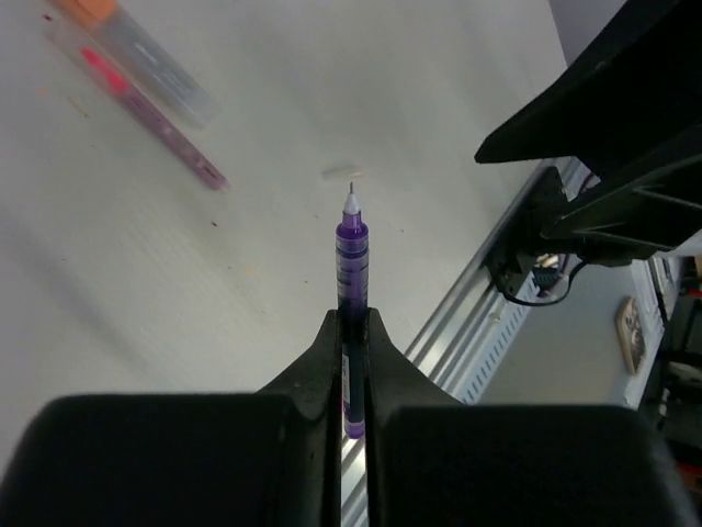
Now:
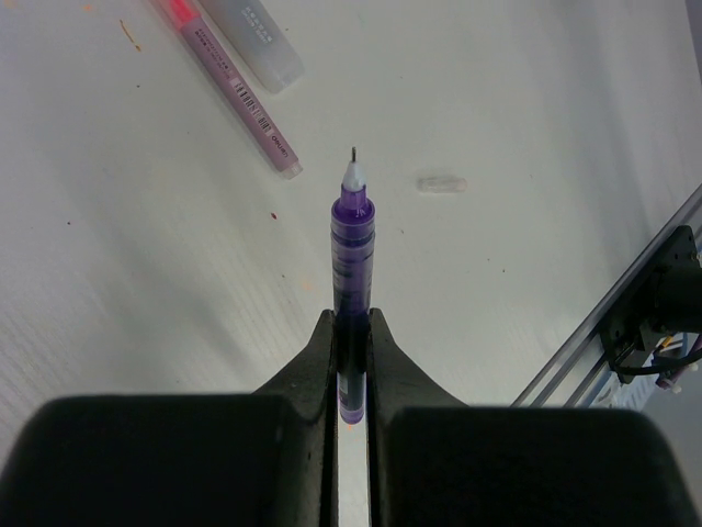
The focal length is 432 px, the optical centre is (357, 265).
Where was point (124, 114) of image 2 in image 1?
[87, 170]
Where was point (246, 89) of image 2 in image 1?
[177, 134]
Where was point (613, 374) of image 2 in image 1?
[500, 295]
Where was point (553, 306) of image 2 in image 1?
[446, 252]
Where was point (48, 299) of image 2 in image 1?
[62, 316]
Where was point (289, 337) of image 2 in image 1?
[241, 312]
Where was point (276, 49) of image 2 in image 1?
[195, 97]
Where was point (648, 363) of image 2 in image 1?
[529, 281]
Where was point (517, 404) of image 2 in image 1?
on the gripper
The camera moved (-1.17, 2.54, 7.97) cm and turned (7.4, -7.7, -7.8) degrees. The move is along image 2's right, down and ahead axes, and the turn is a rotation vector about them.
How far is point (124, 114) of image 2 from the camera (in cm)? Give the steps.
In image 1: (87, 170)
Lens distortion: small
With the camera's turn undone = (87, 170) rotated by (-7.4, 7.7, 7.8) degrees = (177, 203)
Shift in y = 203 - 114 = 89 px
Pixels from centre = 203 - 265 = -62 px
Depth = (focal length * move down - pixels from centre * move ahead) / shift = (432 * 2.54 - (-62) * 7.97) / 89 = (1097.28 - (-494.14)) / 89 = 1591.42 / 89 = 17.9 cm
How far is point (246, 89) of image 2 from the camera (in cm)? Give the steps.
In image 1: (177, 134)
Lens distortion: small
With the camera's turn undone = (177, 134) rotated by (-7.4, 7.7, 7.8) degrees = (260, 179)
Shift in y = 179 - 89 = 90 px
Pixels from centre = 179 - 265 = -86 px
Depth = (focal length * move down - pixels from centre * move ahead) / shift = (432 * 2.54 - (-86) * 7.97) / 90 = (1097.28 - (-685.42)) / 90 = 1782.7 / 90 = 19.8 cm
